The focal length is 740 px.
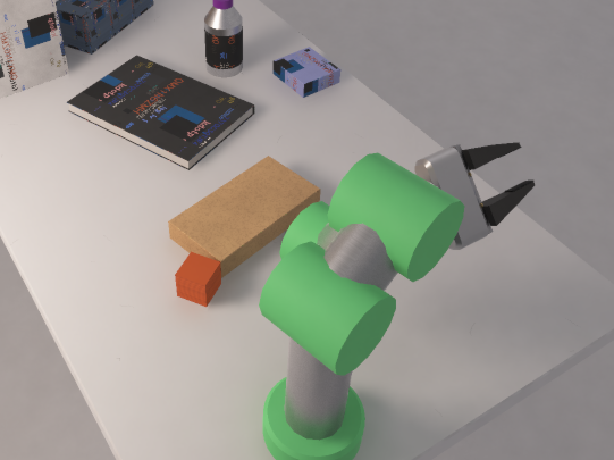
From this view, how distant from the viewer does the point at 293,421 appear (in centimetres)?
68.4

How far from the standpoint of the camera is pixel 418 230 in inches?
21.80

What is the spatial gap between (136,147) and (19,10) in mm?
258

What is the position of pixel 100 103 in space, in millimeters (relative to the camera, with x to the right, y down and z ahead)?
(-301, -183, 1053)

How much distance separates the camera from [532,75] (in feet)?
7.62

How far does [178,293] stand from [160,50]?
51.9cm

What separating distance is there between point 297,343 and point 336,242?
3.36 inches

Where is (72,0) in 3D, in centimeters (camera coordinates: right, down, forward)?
(-37.9, -37.0, 115.9)

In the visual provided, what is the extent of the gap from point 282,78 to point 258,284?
412 mm

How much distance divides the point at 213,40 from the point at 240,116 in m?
0.14

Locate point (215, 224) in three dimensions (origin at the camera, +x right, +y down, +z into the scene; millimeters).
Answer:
(-110, -7, 879)

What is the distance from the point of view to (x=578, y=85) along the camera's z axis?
2.29 m

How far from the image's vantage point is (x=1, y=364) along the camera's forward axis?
1484 millimetres

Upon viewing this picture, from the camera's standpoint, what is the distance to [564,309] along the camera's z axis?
861 millimetres

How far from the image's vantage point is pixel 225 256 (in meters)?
0.84

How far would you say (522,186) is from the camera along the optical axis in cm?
79.6

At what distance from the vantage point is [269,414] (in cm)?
70.4
